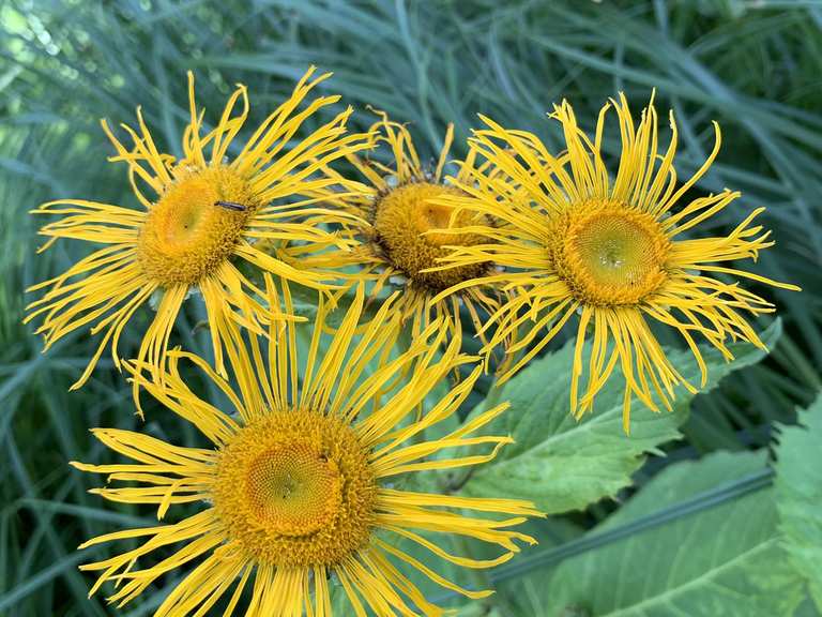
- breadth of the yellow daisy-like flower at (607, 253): 5.8 centimeters.
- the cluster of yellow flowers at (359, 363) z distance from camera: 20.1 centimeters.
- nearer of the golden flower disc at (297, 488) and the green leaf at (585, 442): The golden flower disc.
